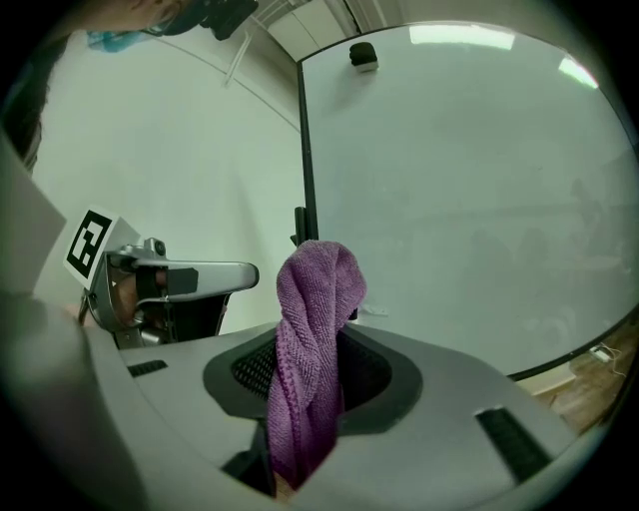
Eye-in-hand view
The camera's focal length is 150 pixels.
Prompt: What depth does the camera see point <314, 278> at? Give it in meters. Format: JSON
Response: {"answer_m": 0.097}

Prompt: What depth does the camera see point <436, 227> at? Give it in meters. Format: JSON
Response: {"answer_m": 0.168}

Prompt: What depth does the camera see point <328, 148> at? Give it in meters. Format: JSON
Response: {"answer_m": 0.242}

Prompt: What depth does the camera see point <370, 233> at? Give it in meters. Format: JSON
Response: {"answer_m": 0.211}

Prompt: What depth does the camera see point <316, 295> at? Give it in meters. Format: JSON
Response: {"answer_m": 0.094}

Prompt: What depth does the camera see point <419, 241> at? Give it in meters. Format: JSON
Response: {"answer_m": 0.180}

